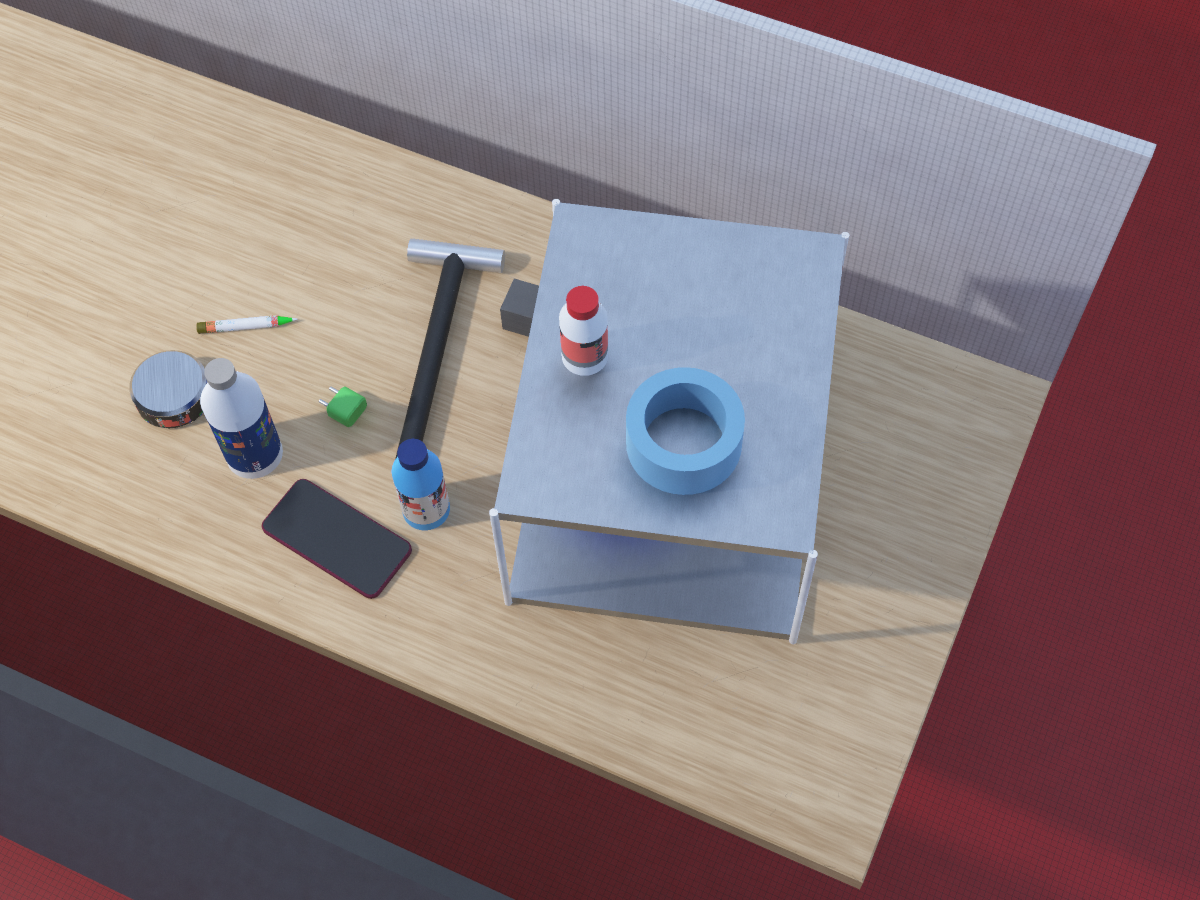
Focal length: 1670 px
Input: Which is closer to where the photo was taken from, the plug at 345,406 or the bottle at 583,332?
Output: the bottle
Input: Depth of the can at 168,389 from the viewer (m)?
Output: around 1.83m
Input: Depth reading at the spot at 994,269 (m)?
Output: around 2.09m
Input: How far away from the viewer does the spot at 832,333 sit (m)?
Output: around 1.64m
